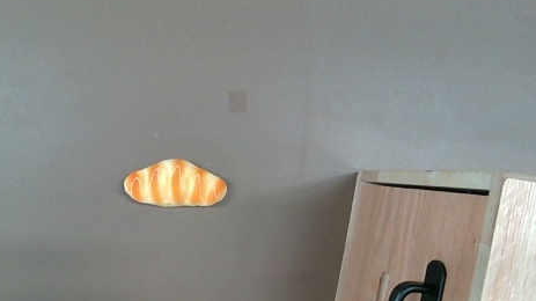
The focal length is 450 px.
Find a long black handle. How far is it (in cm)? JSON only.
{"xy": [430, 288], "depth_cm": 36.0}
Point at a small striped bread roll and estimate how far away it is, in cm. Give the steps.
Location: (173, 183)
Opposite edges: (124, 182), (225, 182)
Span in the image = 225 - 124 = 101 px
Physical span ~ 13.3 cm
Distance = focal length * physical span / span in the image = 450 * 13.3 / 101 = 59.3 cm
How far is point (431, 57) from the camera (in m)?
0.607
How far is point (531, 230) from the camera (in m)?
0.294
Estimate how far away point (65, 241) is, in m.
0.623
